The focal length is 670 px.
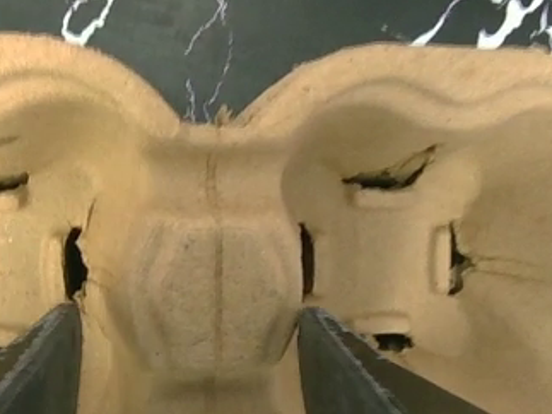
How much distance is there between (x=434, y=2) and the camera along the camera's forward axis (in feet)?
0.776

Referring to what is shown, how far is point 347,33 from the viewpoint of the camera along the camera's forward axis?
228 mm

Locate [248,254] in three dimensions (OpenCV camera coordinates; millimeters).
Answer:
(-6, 10, 136)

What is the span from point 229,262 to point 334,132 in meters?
0.039

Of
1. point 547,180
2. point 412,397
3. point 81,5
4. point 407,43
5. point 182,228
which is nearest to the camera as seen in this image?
point 412,397

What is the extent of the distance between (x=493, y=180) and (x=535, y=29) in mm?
99

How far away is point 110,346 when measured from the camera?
0.154 meters

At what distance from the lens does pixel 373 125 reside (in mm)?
152

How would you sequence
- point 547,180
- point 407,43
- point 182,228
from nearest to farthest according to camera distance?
point 182,228 < point 547,180 < point 407,43

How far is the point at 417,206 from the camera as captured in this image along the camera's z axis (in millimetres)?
180

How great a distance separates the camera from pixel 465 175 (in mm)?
174

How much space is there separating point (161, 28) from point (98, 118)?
3.33 inches

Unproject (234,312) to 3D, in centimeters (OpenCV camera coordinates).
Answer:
(-0.9, 2.2, 13.7)

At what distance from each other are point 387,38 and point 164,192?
12.4cm

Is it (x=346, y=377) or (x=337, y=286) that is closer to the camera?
(x=346, y=377)

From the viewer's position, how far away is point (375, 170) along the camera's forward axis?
0.172 meters

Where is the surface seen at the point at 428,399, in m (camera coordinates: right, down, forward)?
(0.021, 0.026, 0.094)

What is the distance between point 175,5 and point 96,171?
0.264 feet

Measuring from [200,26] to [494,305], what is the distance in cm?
12.1

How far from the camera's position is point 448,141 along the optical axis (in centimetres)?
15.7

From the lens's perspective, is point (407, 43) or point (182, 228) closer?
point (182, 228)

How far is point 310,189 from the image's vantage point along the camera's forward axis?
16.7cm

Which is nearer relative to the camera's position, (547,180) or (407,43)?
(547,180)
